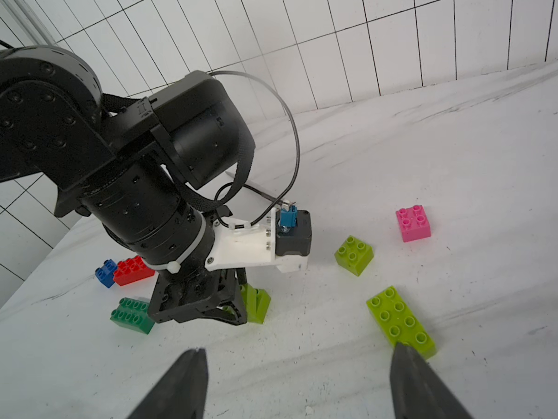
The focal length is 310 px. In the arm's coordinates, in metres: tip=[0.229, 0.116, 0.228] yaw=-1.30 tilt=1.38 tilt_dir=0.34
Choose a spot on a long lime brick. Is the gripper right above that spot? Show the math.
Long lime brick: at (399, 321)
Spot straight below the gripper: below the picture
Offset right in the picture ≈ 0.031 m
Offset up in the picture ≈ 0.115 m
Picture right, in the arm's axes = (cos(yaw), sin(yaw)) = (cos(-1.30), sin(-1.30)) = (0.267, -0.964)
Picture up, in the arm's axes = (-sin(yaw), cos(yaw)) = (0.964, 0.267)
Move = offset right × picture right + offset up × picture up = 0.031 × (0.267, -0.964) + 0.115 × (0.964, 0.267) = (0.119, 0.001) m
Goal = tip + move = (0.229, 0.116) + (0.119, 0.001) = (0.348, 0.117) m
Distance to move = √(0.119² + 0.001²) = 0.119 m
Lined up (within 0.02 m)? 0.119 ≥ 0.02, so no
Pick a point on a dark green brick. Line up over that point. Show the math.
Dark green brick: at (131, 314)
Spot straight below the gripper: below the picture
Offset right in the picture ≈ -0.304 m
Offset up in the picture ≈ 0.183 m
Picture right, in the arm's axes = (cos(yaw), sin(yaw)) = (cos(-1.30), sin(-1.30)) = (0.267, -0.964)
Picture up, in the arm's axes = (-sin(yaw), cos(yaw)) = (0.964, 0.267)
Move = offset right × picture right + offset up × picture up = -0.304 × (0.267, -0.964) + 0.183 × (0.964, 0.267) = (0.095, 0.342) m
Goal = tip + move = (0.229, 0.116) + (0.095, 0.342) = (0.324, 0.458) m
Distance to move = √(0.095² + 0.342²) = 0.355 m
Already lined up (within 0.02 m)? 0.355 ≥ 0.02, so no
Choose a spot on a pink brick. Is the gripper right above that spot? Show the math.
Pink brick: at (413, 223)
Spot straight below the gripper: below the picture
Offset right in the picture ≈ 0.073 m
Offset up in the picture ≈ 0.218 m
Picture right, in the arm's axes = (cos(yaw), sin(yaw)) = (cos(-1.30), sin(-1.30)) = (0.267, -0.964)
Picture up, in the arm's axes = (-sin(yaw), cos(yaw)) = (0.964, 0.267)
Move = offset right × picture right + offset up × picture up = 0.073 × (0.267, -0.964) + 0.218 × (0.964, 0.267) = (0.230, -0.012) m
Goal = tip + move = (0.229, 0.116) + (0.230, -0.012) = (0.459, 0.104) m
Distance to move = √(0.230² + (-0.012)²) = 0.230 m
Lined up (within 0.02 m)? 0.230 ≥ 0.02, so no
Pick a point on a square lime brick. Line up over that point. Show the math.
Square lime brick: at (352, 253)
Spot straight below the gripper: below the picture
Offset right in the picture ≈ -0.002 m
Offset up in the picture ≈ 0.197 m
Picture right, in the arm's axes = (cos(yaw), sin(yaw)) = (cos(-1.30), sin(-1.30)) = (0.267, -0.964)
Picture up, in the arm's axes = (-sin(yaw), cos(yaw)) = (0.964, 0.267)
Move = offset right × picture right + offset up × picture up = -0.002 × (0.267, -0.964) + 0.197 × (0.964, 0.267) = (0.189, 0.055) m
Goal = tip + move = (0.229, 0.116) + (0.189, 0.055) = (0.418, 0.171) m
Distance to move = √(0.189² + 0.055²) = 0.197 m
Already lined up (within 0.02 m)? 0.197 ≥ 0.02, so no
